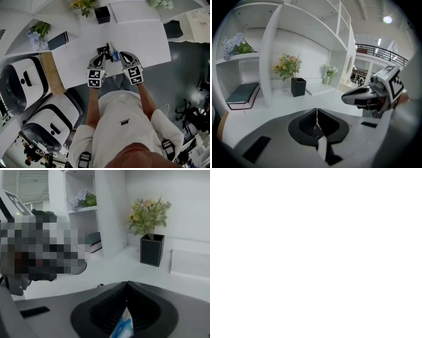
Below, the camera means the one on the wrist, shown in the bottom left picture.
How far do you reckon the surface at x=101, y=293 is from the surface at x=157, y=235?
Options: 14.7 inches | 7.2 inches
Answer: 14.7 inches
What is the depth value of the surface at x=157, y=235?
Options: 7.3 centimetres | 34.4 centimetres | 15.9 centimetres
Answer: 34.4 centimetres
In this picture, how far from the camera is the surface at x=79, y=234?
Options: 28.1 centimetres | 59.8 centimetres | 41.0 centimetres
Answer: 59.8 centimetres
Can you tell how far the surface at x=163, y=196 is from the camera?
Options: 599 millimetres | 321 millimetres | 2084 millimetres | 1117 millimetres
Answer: 321 millimetres
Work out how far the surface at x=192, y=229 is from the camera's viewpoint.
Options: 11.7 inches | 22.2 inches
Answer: 11.7 inches
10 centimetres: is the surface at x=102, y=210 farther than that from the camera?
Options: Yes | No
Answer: Yes
